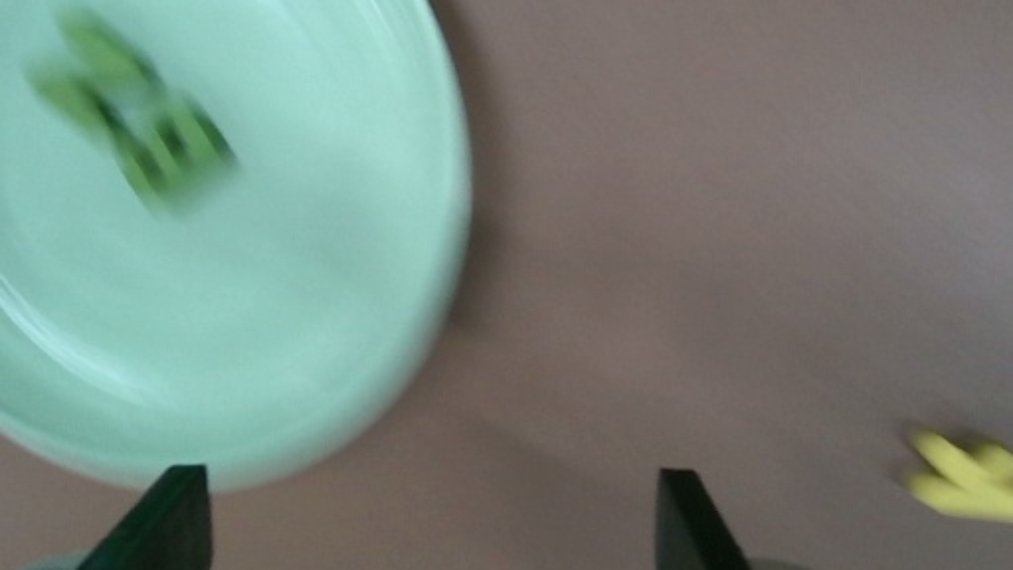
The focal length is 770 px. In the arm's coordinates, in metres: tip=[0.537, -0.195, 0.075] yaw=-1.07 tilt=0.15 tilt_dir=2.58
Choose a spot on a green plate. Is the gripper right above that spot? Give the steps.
Green plate: pixel (234, 323)
Spot straight below the gripper: (483, 375)
Offset right in the picture ≈ -0.080 m
Offset up in the picture ≈ 0.016 m
Picture right, in the arm's axes = (cos(yaw), sin(yaw)) = (cos(-1.07), sin(-1.07)) = (0.480, -0.877)
Picture up, in the arm's axes = (-sin(yaw), cos(yaw)) = (0.877, 0.480)
Move = offset right × picture right + offset up × picture up = -0.080 × (0.480, -0.877) + 0.016 × (0.877, 0.480) = (-0.024, 0.078) m
New position = tip + move = (0.537, -0.195) + (-0.024, 0.078) = (0.513, -0.117) m
Length of the move = √((-0.024)² + 0.078²) = 0.082 m
Lined up (within 0.02 m)? 0.082 ≥ 0.02, so no
